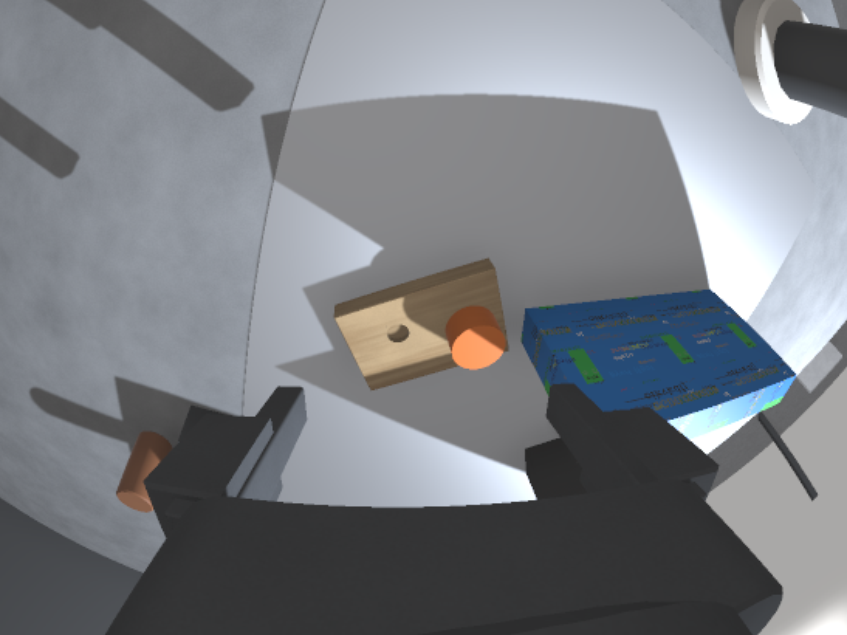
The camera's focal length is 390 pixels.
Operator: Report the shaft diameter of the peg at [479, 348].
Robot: 2.9 centimeters
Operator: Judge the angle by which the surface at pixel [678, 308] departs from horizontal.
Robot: 90°
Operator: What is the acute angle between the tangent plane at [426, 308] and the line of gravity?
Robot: 90°
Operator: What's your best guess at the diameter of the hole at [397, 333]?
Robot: 1.3 centimeters
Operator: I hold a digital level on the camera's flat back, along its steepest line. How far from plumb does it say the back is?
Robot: 54°
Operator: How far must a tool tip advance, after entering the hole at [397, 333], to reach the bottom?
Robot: 0.4 centimeters
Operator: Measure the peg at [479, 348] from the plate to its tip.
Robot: 1.8 centimeters
